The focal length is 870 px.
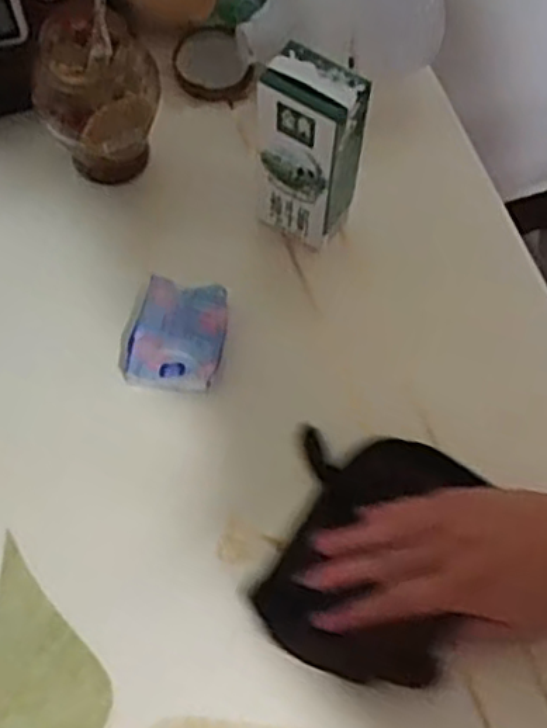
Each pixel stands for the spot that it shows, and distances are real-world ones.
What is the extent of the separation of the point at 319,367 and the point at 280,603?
16.3cm

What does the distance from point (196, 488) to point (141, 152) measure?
238 mm

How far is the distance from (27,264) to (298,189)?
8.09 inches

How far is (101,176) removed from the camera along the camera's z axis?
0.620 m

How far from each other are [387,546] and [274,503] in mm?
78

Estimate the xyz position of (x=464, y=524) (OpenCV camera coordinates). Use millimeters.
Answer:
(106, 89, 474)

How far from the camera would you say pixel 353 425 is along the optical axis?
22.19 inches

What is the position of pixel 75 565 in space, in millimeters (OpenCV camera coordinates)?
(-117, 120, 513)

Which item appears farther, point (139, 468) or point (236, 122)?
point (236, 122)

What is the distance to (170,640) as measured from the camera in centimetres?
48.7

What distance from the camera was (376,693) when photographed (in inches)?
18.68

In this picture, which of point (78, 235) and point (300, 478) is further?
point (78, 235)

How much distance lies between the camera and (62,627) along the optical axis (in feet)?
1.624

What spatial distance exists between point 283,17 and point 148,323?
0.231m

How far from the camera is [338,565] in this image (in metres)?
0.498

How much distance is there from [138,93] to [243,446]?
23.7 cm

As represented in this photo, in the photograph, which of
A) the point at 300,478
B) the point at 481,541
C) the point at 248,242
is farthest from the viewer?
the point at 248,242

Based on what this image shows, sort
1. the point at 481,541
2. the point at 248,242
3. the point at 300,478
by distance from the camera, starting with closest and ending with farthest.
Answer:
the point at 481,541, the point at 300,478, the point at 248,242

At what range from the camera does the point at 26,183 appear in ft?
2.114

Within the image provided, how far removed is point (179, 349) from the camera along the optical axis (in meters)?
0.557

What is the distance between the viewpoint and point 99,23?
1.836 ft

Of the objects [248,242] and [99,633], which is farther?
[248,242]

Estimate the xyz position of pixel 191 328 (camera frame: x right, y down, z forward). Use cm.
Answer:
(-5.2, -2.2, 56.1)
